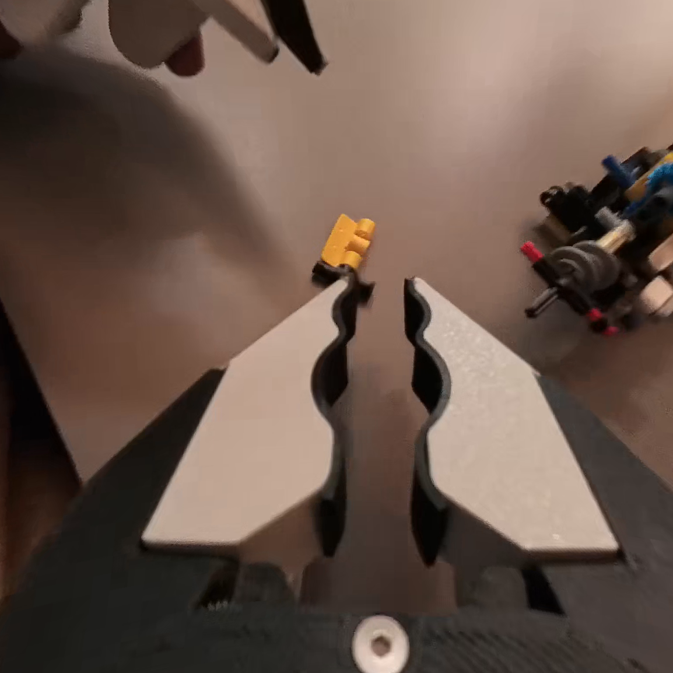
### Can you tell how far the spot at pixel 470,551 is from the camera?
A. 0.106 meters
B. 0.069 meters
B.

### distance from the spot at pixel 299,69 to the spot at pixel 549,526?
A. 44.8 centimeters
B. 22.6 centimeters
B.

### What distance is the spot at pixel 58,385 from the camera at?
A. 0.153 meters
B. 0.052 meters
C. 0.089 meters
A.

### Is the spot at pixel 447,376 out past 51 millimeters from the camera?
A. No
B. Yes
B.

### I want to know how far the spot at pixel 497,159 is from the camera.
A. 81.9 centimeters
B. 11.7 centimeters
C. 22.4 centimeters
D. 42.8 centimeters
C.

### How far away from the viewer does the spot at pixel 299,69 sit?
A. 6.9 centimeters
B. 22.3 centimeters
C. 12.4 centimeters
B.

